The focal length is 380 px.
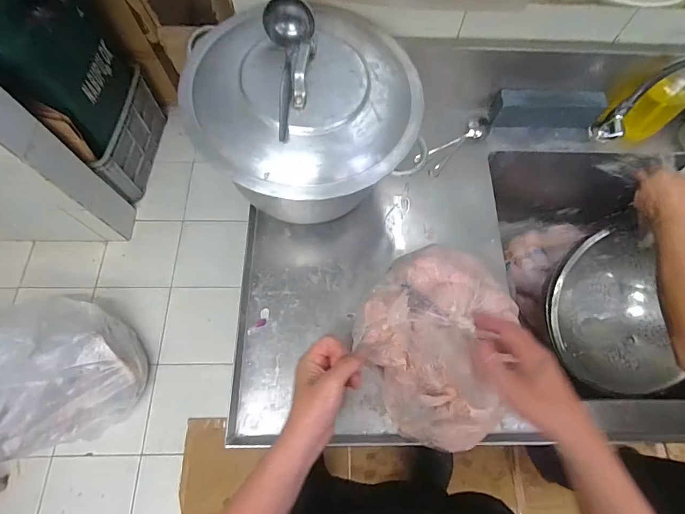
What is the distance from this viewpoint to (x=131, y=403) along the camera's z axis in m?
1.343

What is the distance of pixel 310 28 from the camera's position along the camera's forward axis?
0.522 m

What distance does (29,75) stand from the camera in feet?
3.610

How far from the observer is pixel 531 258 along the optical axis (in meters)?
0.957

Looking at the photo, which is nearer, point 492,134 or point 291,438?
point 291,438

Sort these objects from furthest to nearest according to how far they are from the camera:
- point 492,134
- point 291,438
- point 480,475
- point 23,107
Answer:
1. point 480,475
2. point 23,107
3. point 492,134
4. point 291,438

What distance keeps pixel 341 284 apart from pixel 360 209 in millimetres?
177

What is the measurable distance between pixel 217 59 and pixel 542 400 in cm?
61.0

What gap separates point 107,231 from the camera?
156.0cm

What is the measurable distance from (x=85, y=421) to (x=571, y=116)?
1.694m

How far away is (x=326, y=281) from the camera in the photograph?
0.697 meters

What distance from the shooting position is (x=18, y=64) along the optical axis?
106.2cm

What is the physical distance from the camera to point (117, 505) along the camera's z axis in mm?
1341

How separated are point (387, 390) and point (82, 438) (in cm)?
126.3

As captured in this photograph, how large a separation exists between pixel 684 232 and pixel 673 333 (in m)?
0.162

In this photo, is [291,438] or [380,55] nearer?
[291,438]

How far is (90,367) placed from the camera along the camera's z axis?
1281 mm

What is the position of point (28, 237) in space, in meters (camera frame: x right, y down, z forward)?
(-1.280, -0.082, 1.572)

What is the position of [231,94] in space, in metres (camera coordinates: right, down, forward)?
(-0.154, -0.226, 0.524)

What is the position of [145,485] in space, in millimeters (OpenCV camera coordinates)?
(-708, 821, 1391)

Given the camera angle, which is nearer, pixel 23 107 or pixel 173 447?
pixel 23 107

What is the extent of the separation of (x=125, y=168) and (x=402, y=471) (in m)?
1.598

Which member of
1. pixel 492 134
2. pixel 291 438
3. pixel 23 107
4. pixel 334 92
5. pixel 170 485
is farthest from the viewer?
pixel 170 485
